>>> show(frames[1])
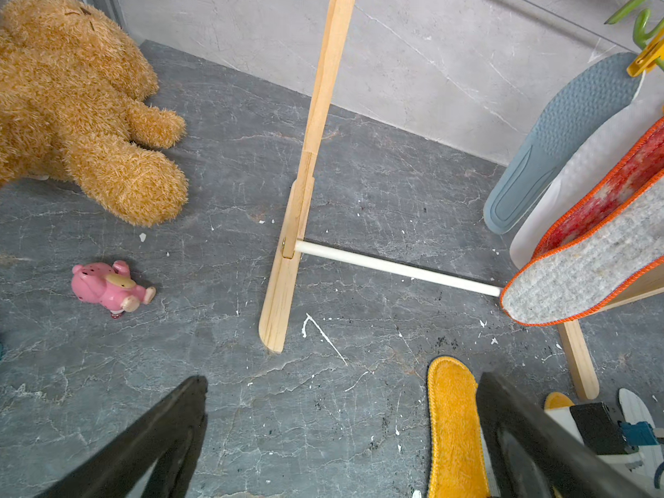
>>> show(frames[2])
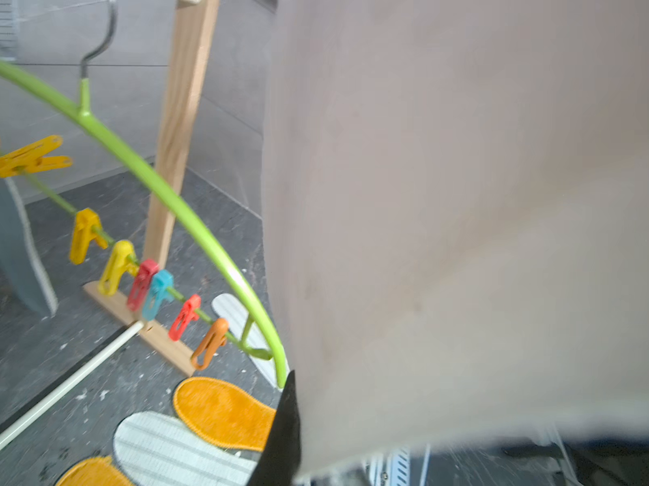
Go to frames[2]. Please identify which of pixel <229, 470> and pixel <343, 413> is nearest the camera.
pixel <343, 413>
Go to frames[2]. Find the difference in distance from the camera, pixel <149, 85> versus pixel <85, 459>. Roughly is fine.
30 centimetres
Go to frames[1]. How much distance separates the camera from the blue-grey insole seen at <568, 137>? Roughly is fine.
32 centimetres
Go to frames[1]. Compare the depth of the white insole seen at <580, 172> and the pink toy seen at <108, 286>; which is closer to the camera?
the pink toy
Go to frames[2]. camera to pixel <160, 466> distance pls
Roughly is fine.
35 centimetres
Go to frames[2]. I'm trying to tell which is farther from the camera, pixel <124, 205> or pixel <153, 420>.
pixel <124, 205>
